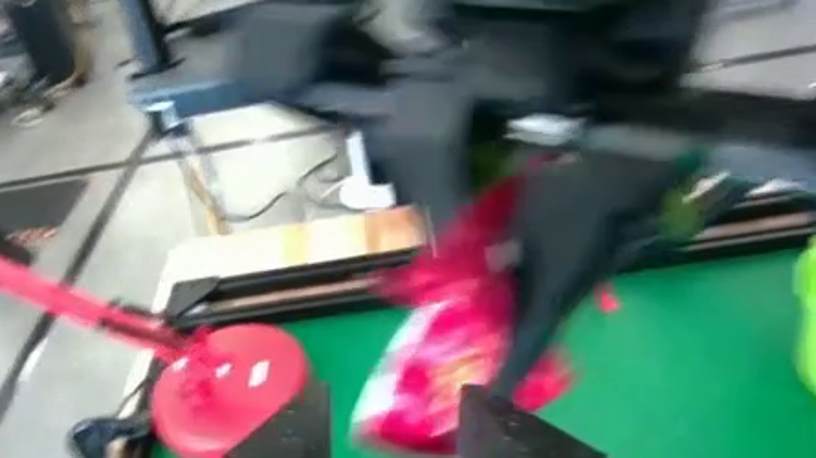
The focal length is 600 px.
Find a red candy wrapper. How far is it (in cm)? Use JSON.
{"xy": [450, 345], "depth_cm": 14.5}
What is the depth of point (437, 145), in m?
0.141
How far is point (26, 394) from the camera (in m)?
1.930
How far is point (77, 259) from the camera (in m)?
2.535
